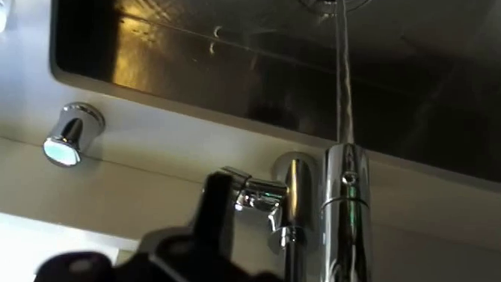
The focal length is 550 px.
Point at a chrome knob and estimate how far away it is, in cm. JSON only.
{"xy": [74, 132], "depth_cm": 55.8}
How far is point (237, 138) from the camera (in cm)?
61.2
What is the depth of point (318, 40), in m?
0.720
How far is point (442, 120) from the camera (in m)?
0.763
